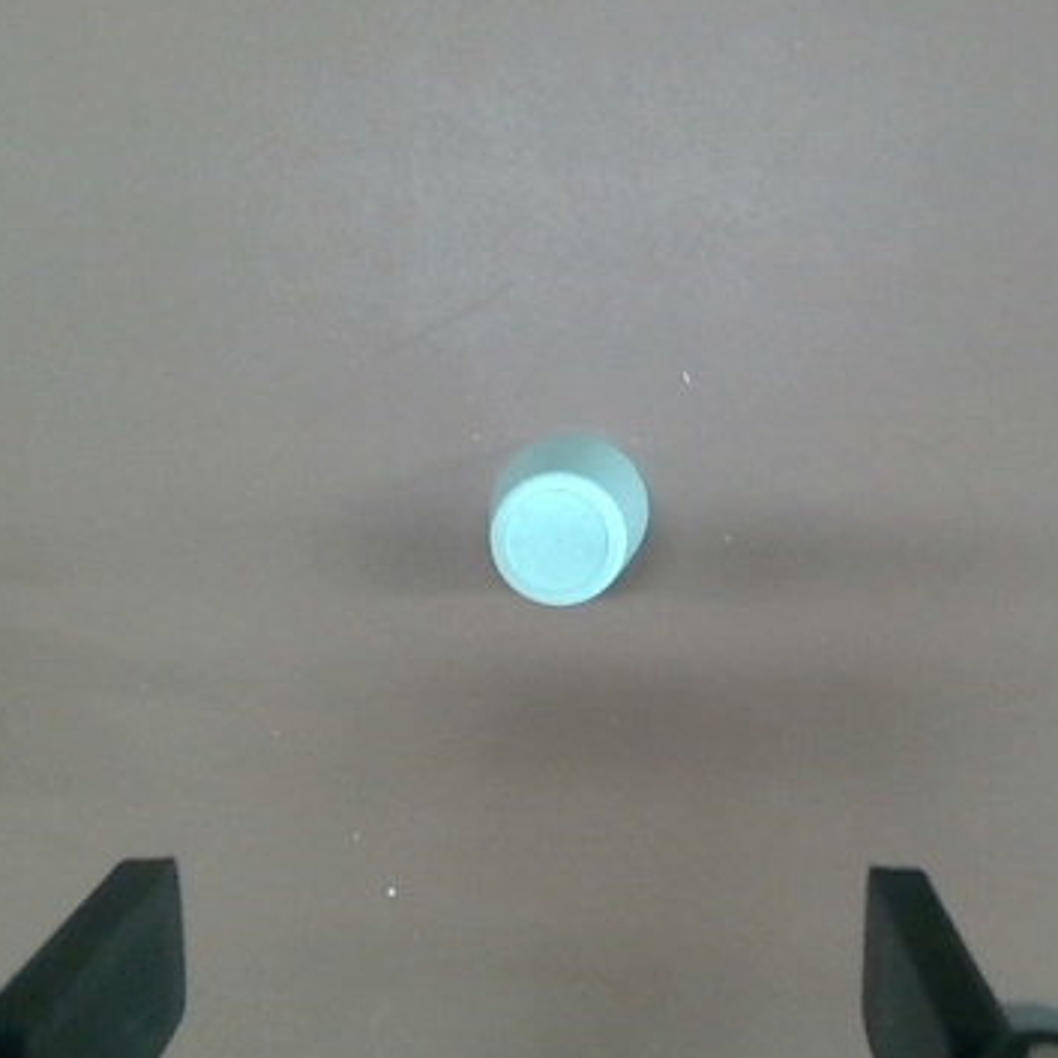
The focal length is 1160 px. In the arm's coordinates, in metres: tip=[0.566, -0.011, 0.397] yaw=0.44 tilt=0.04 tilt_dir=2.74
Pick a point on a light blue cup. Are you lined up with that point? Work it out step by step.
Light blue cup: at (567, 499)
Spot straight below the gripper: (598, 549)
Error right in the image ~ -0.012 m
Error up in the image ~ 0.021 m
Image right, in the arm's axes = (cos(yaw), sin(yaw)) = (cos(0.44), sin(0.44)) = (0.905, 0.426)
Image up, in the arm's axes = (-sin(yaw), cos(yaw)) = (-0.426, 0.905)
Move = error right * image right + error up * image up = -0.012 * (0.905, 0.426) + 0.021 * (-0.426, 0.905) = (-0.020, 0.014) m
Target = tip + move = (0.566, -0.011) + (-0.020, 0.014) = (0.546, 0.003) m
Distance to move = sqrt((-0.020)**2 + 0.014**2) = 0.024 m
Lined up (within 0.02 m)? 0.024 >= 0.02, so no
